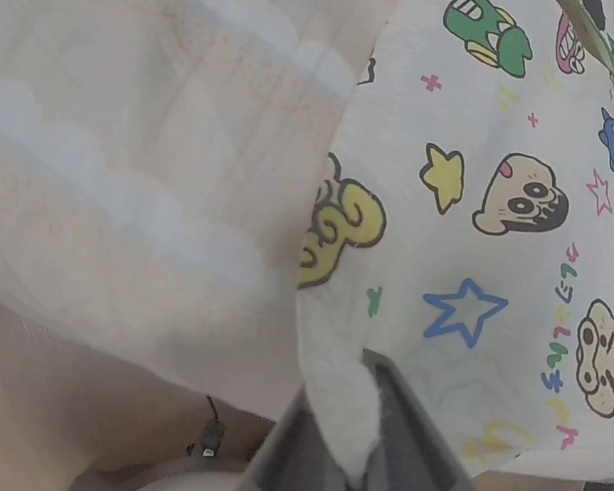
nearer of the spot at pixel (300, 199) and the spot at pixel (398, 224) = the spot at pixel (398, 224)
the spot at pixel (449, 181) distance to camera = 11 centimeters
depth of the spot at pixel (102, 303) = 12 centimeters
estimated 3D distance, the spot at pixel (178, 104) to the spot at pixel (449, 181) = 9 centimeters
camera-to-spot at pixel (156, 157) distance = 11 centimeters
